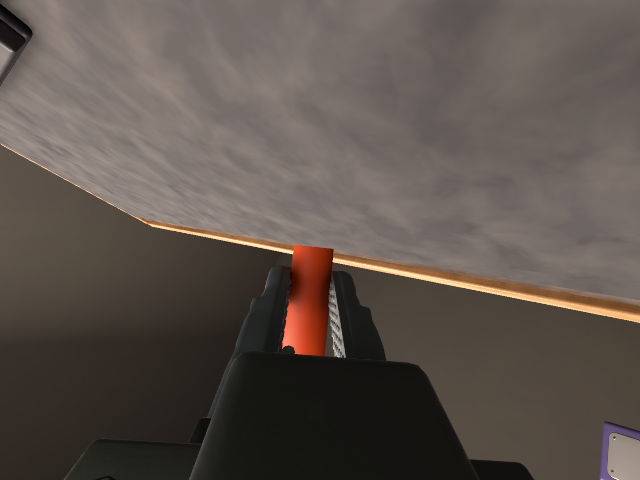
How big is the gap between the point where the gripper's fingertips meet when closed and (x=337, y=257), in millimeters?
295

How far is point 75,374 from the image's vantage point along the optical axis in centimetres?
165.8

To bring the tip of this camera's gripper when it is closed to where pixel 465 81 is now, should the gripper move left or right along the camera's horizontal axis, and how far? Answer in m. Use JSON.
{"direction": "right", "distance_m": 0.069}

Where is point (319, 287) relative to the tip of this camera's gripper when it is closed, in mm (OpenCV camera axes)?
(5, 1, -12)

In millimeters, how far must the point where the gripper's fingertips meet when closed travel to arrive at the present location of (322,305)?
16

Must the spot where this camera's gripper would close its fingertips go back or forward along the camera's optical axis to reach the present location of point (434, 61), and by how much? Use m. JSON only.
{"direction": "back", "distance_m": 0.040}

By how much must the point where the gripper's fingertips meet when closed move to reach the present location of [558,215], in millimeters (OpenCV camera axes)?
(152, -39, 17)

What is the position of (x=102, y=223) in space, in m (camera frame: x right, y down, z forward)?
(-1.218, -0.092, 1.676)

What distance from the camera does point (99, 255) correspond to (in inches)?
66.22

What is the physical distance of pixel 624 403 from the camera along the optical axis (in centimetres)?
128.2

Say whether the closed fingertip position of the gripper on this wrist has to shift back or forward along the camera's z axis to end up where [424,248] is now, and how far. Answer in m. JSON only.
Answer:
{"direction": "forward", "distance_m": 0.135}

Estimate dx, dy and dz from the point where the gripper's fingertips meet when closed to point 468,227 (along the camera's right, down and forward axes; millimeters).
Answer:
(122, -33, 69)

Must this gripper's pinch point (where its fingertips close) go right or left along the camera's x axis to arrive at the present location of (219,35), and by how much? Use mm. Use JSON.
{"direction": "left", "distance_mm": 48}

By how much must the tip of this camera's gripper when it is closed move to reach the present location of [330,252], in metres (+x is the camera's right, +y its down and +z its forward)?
(0.011, -0.017, -0.007)

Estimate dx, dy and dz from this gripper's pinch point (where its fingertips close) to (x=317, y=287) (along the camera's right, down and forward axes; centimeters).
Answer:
(0.4, 0.1, -1.2)

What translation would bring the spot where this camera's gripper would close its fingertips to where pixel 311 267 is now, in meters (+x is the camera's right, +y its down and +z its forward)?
(0.001, -0.009, -0.012)

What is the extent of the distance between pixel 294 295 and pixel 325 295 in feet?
0.053

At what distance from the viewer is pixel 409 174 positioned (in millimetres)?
203

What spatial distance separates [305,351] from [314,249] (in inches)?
2.06
